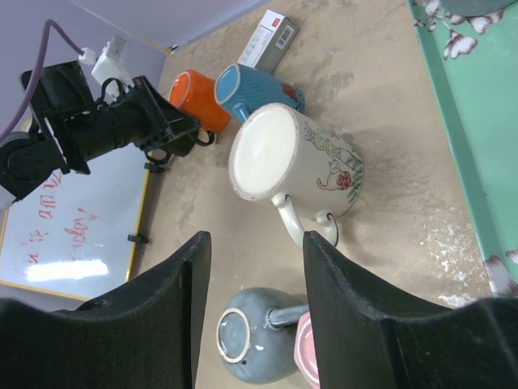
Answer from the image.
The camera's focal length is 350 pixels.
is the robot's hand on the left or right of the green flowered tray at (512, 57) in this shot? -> left
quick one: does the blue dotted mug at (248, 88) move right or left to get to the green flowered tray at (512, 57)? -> right
